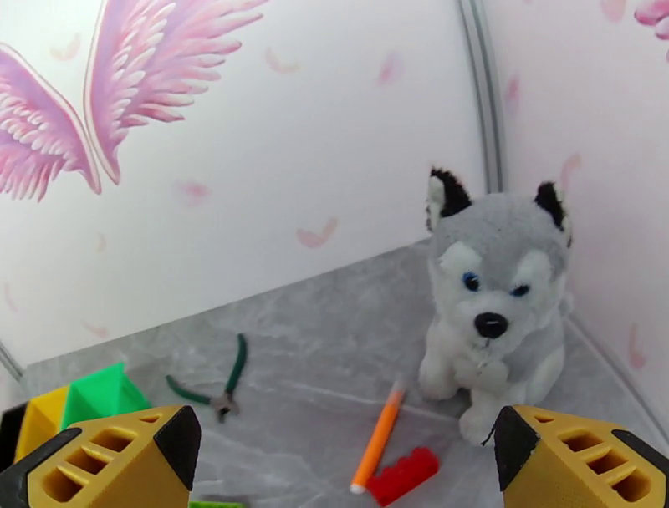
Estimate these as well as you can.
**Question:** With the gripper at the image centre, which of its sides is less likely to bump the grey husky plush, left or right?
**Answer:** Left.

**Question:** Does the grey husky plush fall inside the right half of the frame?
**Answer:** Yes.

